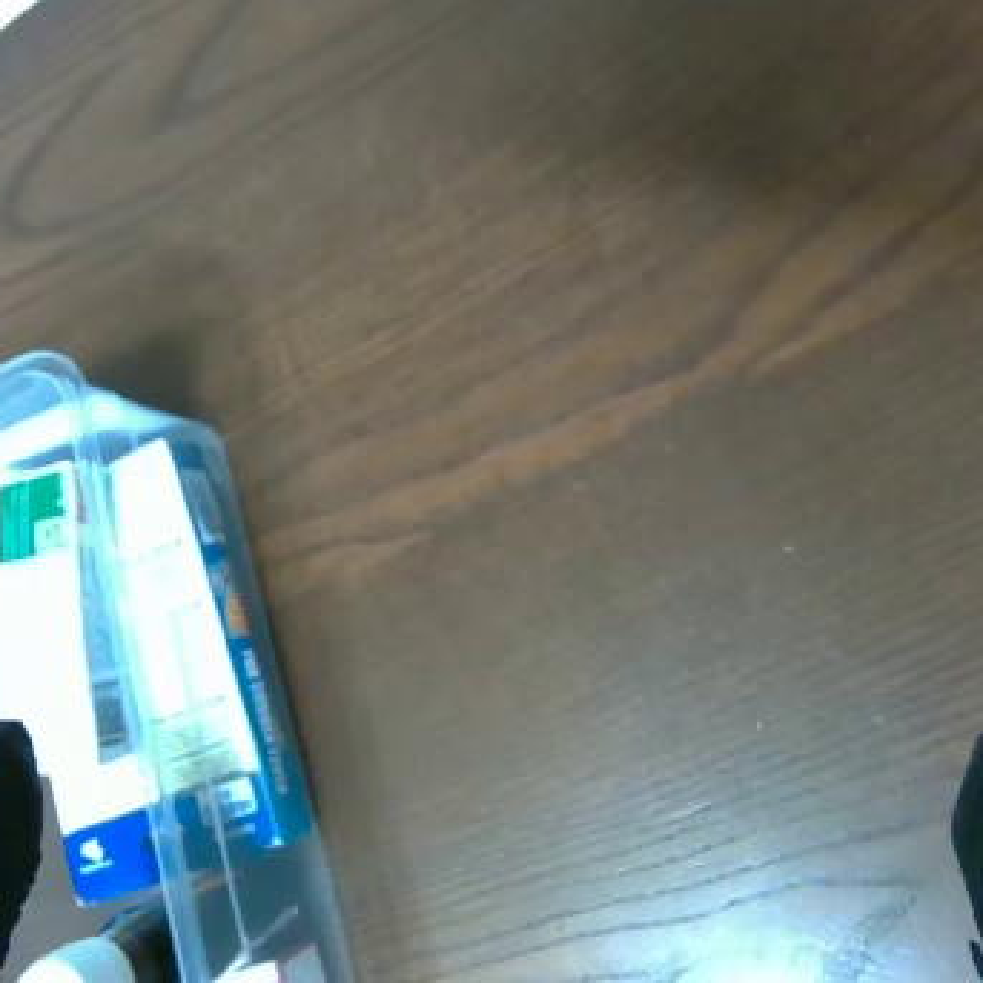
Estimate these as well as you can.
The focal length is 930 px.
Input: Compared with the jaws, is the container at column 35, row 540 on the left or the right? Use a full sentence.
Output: Relative to my fingers, the container is on my left.
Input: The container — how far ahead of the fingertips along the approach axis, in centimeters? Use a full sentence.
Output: The container lies ahead of the gripper tips, along the gripper axis, by 25.1 centimetres.
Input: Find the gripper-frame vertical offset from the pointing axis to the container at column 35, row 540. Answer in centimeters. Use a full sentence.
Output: The up/down offset of the container at column 35, row 540 from the tool axis, in the end effector's frame, is 11.1 centimetres down.
